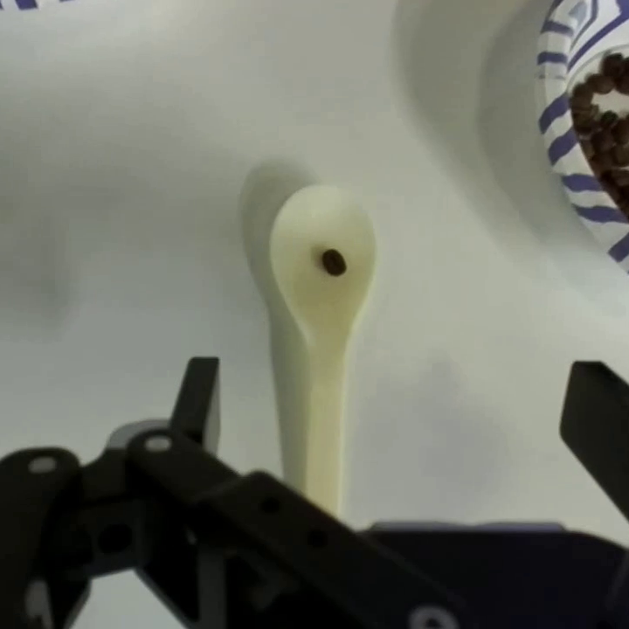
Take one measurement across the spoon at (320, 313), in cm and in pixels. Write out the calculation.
True size ≈ 10.2 cm
Endpoints: (297, 166), (345, 462)
Size in the image = sqrt((345 - 297)^2 + (462 - 166)^2) = 300 px
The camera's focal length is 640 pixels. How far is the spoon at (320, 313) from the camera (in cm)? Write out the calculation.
Depth = focal length * true size / size in the image = 640 * 10.2 / 300 = 21.8 cm
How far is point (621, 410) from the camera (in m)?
0.134
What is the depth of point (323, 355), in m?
0.210
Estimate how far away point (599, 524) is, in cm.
22.2
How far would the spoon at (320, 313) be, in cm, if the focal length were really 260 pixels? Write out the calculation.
Depth = focal length * true size / size in the image = 260 * 10.2 / 300 = 8.8 cm
